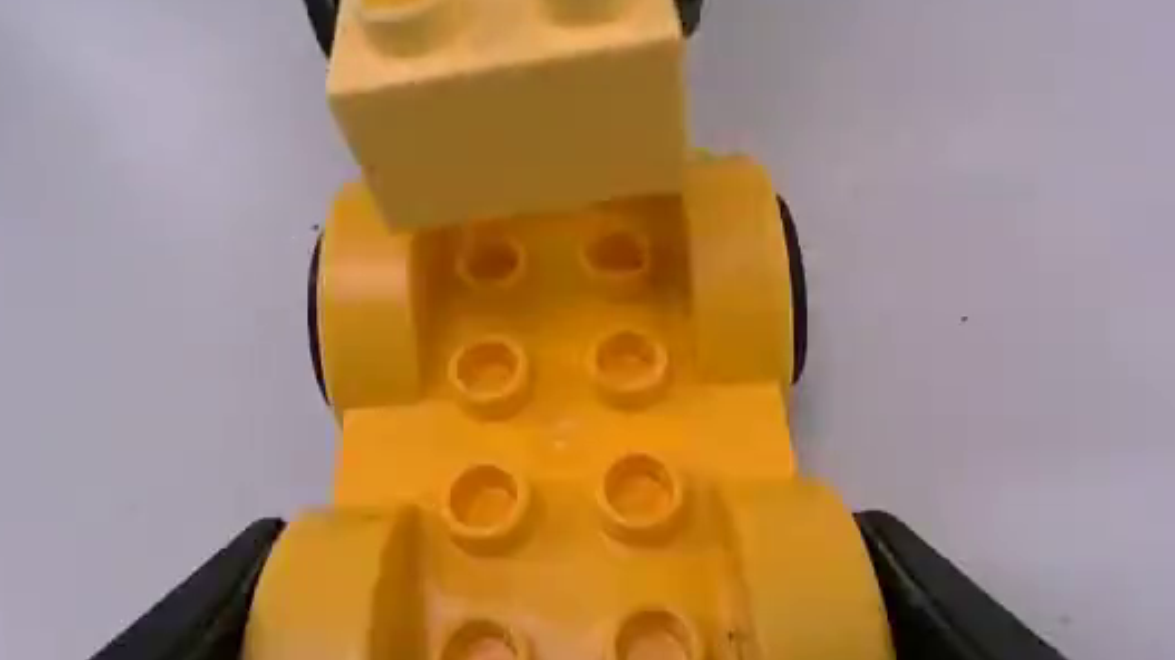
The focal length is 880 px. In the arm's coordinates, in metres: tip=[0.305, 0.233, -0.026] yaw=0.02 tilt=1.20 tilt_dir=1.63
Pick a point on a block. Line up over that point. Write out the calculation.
Block: pixel (509, 68)
Going straight down, the gripper lands at: (584, 567)
Error right in the image: about 0.000 m
Error up in the image: about 0.025 m
Image right, in the arm's axes = (cos(yaw), sin(yaw)) = (cos(0.02), sin(0.02)) = (1.000, 0.020)
Image up, in the arm's axes = (-sin(yaw), cos(yaw)) = (-0.020, 1.000)
Move = error right * image right + error up * image up = 0.000 * (1.000, 0.020) + 0.025 * (-0.020, 1.000) = (-0.001, 0.025) m
Goal = tip + move = (0.305, 0.233) + (-0.001, 0.025) = (0.304, 0.258) m
Length of the move = sqrt((-0.001)^2 + 0.025^2) = 0.025 m
Lined up to begin with (within 0.02 m)? 0.025 >= 0.02, so no
